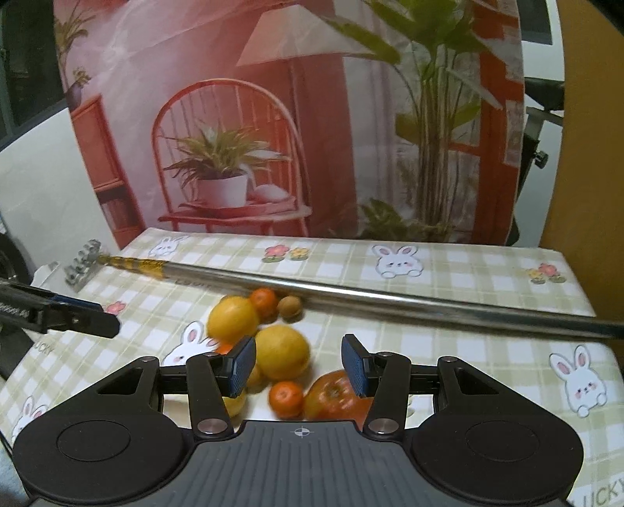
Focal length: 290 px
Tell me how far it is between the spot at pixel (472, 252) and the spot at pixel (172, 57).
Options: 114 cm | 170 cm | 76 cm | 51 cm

76 cm

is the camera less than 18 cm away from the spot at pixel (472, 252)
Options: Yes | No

No

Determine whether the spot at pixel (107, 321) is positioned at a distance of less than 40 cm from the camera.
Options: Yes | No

Yes

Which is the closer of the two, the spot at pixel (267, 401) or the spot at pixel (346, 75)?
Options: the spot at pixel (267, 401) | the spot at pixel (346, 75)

the spot at pixel (267, 401)

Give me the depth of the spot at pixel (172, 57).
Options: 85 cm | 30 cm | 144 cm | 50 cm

50 cm

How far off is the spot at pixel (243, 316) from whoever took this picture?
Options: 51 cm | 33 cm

33 cm

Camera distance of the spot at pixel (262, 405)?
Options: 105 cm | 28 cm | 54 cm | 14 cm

28 cm

